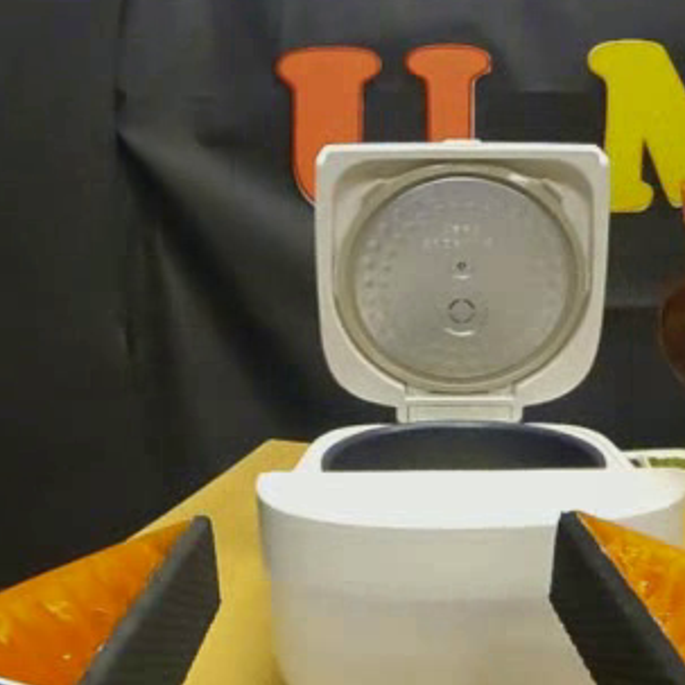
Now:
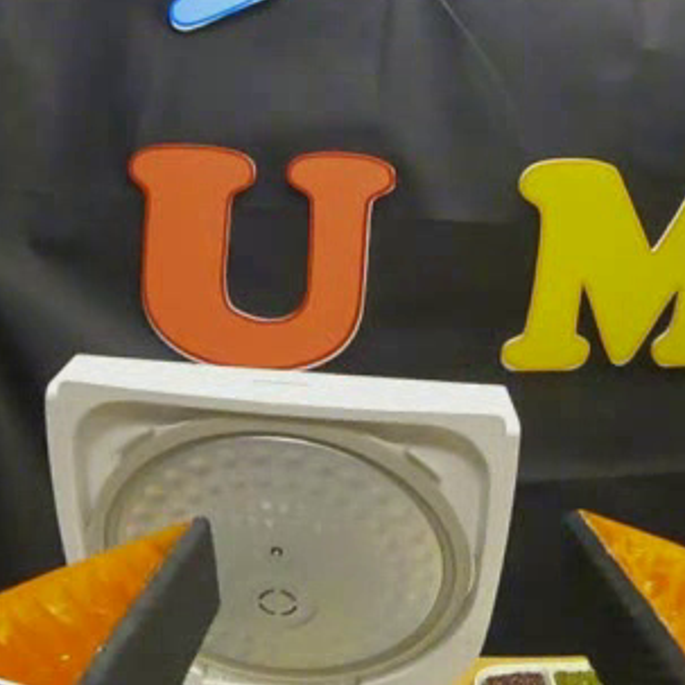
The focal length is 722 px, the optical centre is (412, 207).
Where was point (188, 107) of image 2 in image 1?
[318, 19]
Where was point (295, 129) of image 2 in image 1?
[406, 31]
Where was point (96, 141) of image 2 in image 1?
[244, 51]
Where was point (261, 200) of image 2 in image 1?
[386, 85]
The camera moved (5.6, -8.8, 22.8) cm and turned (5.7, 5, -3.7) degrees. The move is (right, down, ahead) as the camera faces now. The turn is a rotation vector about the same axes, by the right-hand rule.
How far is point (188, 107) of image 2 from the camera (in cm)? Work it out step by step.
Same point in image 1: (318, 19)
Lens distortion: too large to triangulate
Depth by eye: about 81.6 cm
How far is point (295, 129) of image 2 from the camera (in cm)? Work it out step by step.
Same point in image 1: (406, 31)
Lens distortion: too large to triangulate
Depth by eye: about 81.3 cm
